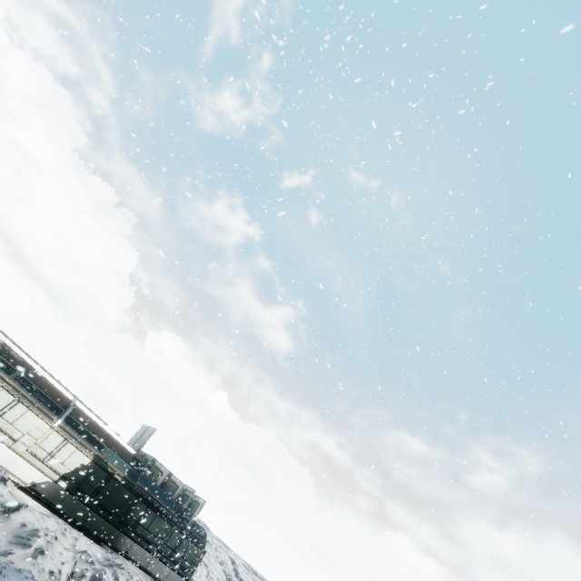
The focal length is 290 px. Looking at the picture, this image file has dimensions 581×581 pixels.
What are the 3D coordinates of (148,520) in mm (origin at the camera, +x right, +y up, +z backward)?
(-9514, -15411, -19453)

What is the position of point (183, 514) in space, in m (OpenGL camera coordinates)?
(-8.06, -16.90, -21.94)

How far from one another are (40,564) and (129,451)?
10.4 metres

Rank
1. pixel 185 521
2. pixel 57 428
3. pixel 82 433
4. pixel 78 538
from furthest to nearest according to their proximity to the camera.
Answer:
pixel 82 433
pixel 185 521
pixel 57 428
pixel 78 538

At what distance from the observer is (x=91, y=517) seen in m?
17.5

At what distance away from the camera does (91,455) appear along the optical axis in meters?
18.4

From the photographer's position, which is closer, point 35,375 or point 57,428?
point 57,428

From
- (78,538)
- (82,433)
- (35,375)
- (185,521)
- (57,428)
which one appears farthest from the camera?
(82,433)

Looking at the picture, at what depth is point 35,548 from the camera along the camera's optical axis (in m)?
12.1

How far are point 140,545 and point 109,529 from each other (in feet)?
7.98

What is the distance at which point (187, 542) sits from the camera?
68.2 ft

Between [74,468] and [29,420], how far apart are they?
3.92 meters

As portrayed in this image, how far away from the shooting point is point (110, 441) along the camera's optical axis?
20.9 metres

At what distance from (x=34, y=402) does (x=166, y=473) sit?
10771 mm

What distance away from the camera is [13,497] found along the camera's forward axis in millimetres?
13914

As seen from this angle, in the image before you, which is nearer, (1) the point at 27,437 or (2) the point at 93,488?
(1) the point at 27,437

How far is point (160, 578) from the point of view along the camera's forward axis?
1923cm

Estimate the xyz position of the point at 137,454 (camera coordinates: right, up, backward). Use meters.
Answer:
(-11.83, -12.67, -22.47)

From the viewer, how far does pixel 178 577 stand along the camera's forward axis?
20.0 meters

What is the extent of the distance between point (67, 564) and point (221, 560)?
34.6 meters

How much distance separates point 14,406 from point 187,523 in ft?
47.3

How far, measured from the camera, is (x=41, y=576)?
454 inches

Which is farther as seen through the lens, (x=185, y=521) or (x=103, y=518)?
(x=185, y=521)
